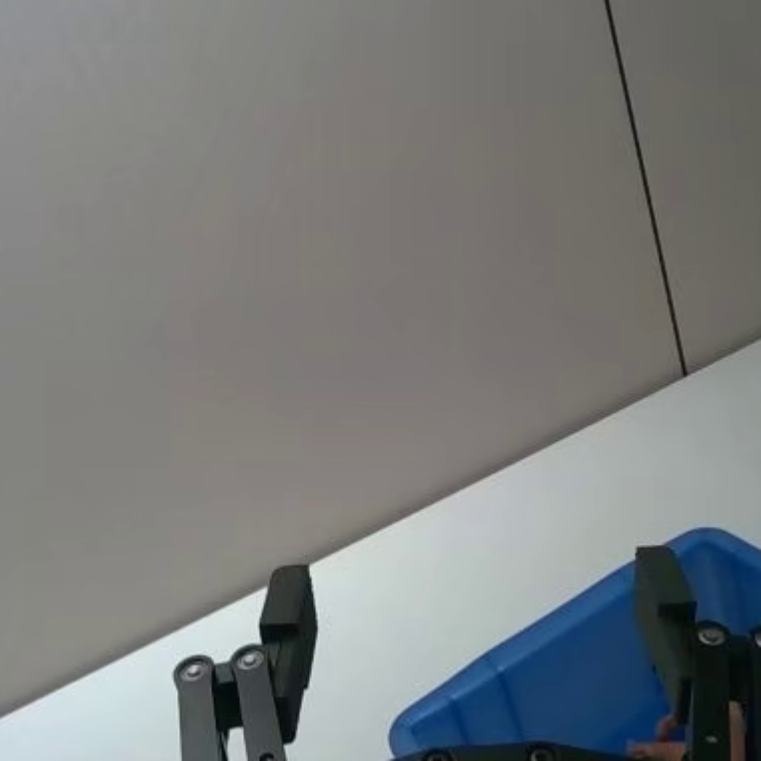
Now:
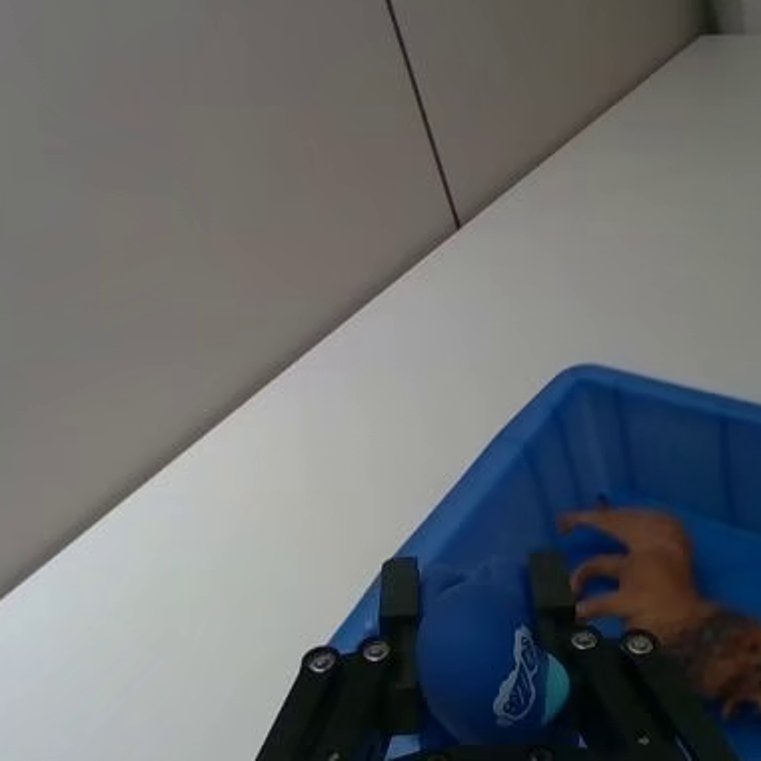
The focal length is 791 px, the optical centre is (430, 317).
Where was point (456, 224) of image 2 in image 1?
[682, 372]
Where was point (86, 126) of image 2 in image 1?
[362, 250]
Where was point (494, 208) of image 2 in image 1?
[723, 363]
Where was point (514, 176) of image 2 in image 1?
[753, 335]
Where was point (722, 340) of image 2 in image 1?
out of view
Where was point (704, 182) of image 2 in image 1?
out of view
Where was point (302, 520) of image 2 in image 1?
[459, 607]
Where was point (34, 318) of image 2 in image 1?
[295, 390]
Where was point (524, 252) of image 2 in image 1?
[736, 411]
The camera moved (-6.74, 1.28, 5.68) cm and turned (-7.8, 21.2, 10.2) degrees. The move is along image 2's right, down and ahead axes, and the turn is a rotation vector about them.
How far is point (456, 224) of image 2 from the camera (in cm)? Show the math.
In image 1: (682, 372)
Lens distortion: small
Without the rotation = (682, 372) rotated by (7.8, -21.2, -10.2) degrees = (378, 245)
Disparity in x = 378 − 456 = -78 px
Pixels from centre = 378 − 430 = -52 px
Depth = (focal length × move right − pixels from centre × move ahead) / disparity = (791 × (-6.74) − (-52) × 5.68) / (-78) = (-5331.34 − (-295.36)) / (-78) = -5035.98 / (-78) = 64.6 cm
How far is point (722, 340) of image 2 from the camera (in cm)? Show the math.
In image 1: out of view, so can't triangulate
Depth by eye ≈ 44.3 cm
